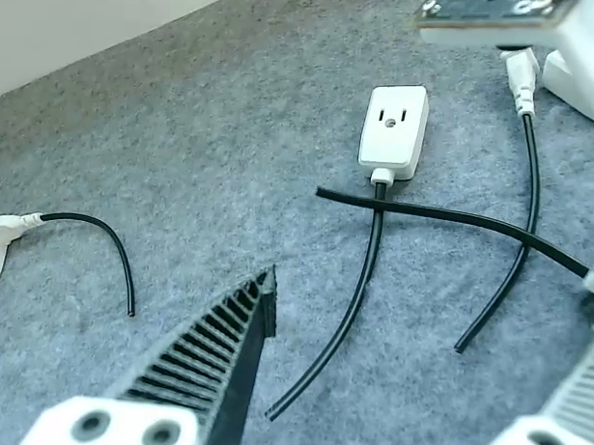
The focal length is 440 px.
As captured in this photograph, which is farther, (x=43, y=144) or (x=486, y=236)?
(x=43, y=144)

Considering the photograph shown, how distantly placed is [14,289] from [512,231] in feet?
0.956

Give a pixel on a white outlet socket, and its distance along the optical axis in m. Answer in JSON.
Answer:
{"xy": [395, 126], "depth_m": 0.227}

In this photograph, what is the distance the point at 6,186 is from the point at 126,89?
0.122 meters

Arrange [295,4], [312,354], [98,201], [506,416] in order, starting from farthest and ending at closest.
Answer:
1. [295,4]
2. [98,201]
3. [312,354]
4. [506,416]

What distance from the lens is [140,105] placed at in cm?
34.7

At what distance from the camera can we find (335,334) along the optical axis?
194 millimetres

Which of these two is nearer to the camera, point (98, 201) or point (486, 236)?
point (486, 236)

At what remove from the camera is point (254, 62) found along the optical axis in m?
0.331

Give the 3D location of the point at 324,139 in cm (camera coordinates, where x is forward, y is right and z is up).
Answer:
(26.6, 1.6, 5.1)

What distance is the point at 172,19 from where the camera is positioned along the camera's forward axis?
0.407 metres

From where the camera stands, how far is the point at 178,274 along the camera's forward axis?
0.245 metres

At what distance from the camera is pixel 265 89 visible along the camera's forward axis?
1.015ft

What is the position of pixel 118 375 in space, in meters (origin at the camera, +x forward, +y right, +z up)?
(0.223, -0.091, -0.078)

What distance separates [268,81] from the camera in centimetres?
31.3

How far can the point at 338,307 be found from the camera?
0.205 meters

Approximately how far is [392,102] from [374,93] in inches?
0.54
